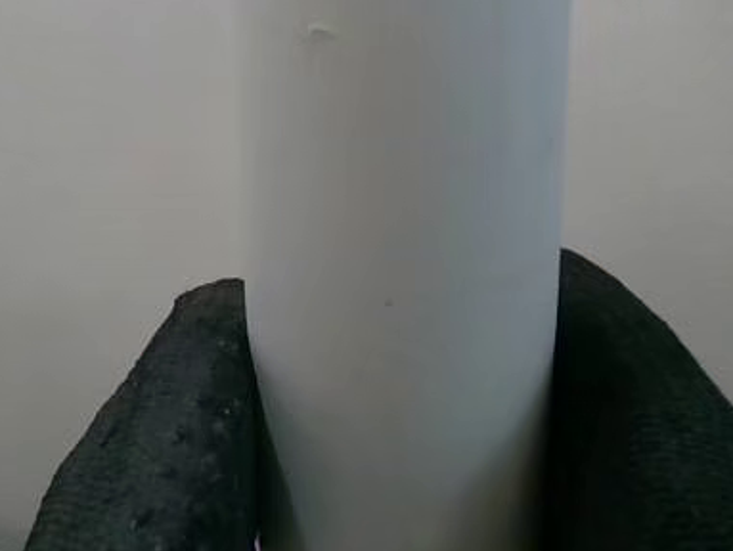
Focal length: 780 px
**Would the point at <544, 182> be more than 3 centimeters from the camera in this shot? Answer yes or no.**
yes

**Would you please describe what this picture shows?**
A smooth, pale grey or white cylindrical object stands upright between two dark, textured gripper fingers, against a plain light background.

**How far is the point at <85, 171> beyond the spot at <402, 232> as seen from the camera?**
33.6 centimeters more distance.

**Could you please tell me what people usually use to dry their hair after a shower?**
A towel or a hair dryer.

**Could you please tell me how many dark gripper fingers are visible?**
Two gripper fingers.

